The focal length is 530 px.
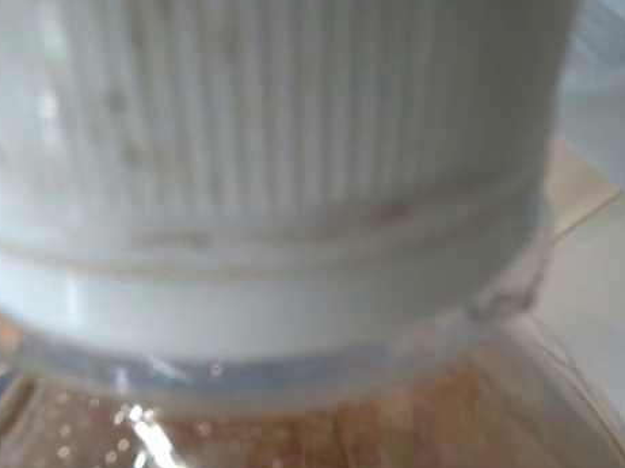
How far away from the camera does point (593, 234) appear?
48.7cm

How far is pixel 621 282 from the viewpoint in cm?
44.0

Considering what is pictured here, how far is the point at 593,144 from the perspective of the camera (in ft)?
0.68

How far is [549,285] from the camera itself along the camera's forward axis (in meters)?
0.49

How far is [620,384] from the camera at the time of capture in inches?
15.60

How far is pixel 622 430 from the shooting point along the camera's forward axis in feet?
1.24

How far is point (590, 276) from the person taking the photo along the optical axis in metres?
0.47

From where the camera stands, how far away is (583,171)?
486 millimetres

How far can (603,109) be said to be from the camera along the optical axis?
171 millimetres
